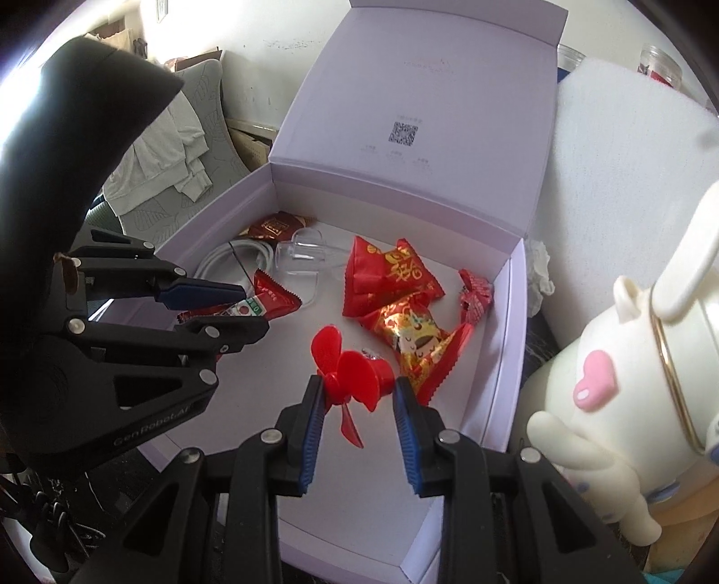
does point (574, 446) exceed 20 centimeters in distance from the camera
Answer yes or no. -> no
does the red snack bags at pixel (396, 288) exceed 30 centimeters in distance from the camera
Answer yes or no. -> no
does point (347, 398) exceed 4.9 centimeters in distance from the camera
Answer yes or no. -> yes
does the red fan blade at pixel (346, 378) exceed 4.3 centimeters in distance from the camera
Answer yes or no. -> yes
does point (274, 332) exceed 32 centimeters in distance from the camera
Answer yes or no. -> no
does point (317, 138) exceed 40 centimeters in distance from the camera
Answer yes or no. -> no
